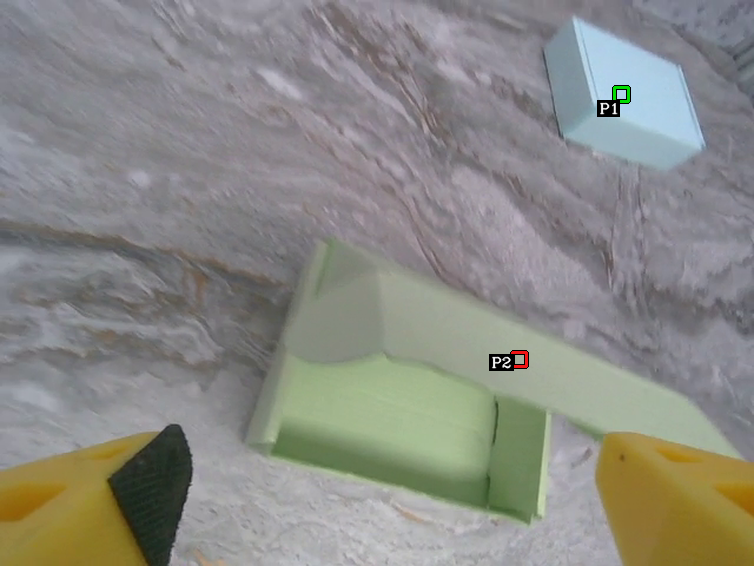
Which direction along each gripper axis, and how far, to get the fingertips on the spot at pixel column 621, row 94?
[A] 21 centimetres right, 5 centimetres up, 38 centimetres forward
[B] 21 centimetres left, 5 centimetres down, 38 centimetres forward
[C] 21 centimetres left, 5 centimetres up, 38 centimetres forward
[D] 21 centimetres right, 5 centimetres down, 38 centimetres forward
A

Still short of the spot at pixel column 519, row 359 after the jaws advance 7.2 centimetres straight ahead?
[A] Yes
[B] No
B

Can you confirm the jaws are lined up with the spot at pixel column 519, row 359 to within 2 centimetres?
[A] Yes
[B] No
B

